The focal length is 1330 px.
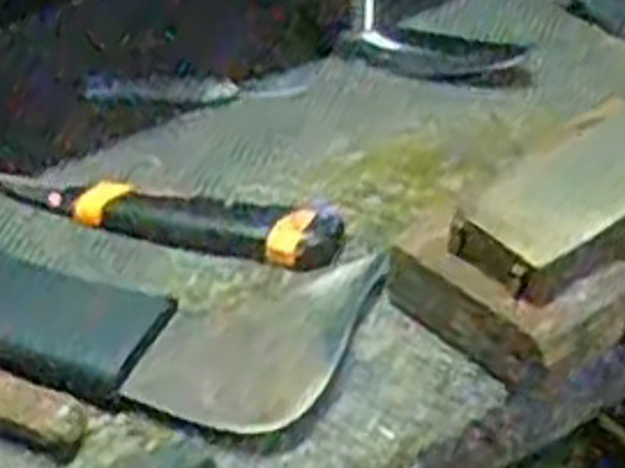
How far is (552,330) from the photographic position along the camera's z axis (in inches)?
23.18

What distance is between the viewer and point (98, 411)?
573mm

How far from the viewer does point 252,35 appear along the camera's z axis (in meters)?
0.808

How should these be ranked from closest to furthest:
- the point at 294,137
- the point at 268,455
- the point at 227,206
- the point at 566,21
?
the point at 268,455
the point at 227,206
the point at 294,137
the point at 566,21

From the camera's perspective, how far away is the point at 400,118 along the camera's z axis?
2.432 feet

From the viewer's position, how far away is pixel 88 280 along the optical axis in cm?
61.8

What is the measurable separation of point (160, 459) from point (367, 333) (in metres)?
0.114

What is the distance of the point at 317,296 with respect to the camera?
62.1cm

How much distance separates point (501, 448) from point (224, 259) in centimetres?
15.6

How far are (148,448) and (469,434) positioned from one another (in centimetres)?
14.1

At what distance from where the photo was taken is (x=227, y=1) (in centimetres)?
79.8

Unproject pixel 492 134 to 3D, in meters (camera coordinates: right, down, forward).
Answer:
(0.096, -0.053, 0.714)

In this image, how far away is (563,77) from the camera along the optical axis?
2.653 ft

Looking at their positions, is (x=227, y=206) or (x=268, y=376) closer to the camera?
(x=268, y=376)

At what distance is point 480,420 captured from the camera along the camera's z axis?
594 millimetres

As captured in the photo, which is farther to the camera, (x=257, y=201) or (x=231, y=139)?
(x=231, y=139)

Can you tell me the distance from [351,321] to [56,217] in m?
0.164

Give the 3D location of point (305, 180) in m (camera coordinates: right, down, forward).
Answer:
(-0.004, -0.029, 0.735)

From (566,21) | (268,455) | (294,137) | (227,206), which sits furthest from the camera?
(566,21)

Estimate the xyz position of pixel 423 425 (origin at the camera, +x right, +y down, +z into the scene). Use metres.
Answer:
(0.048, 0.083, 0.584)

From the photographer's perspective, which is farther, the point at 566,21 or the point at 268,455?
the point at 566,21

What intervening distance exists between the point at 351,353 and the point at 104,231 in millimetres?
143

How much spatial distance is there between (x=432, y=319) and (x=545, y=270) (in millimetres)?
57
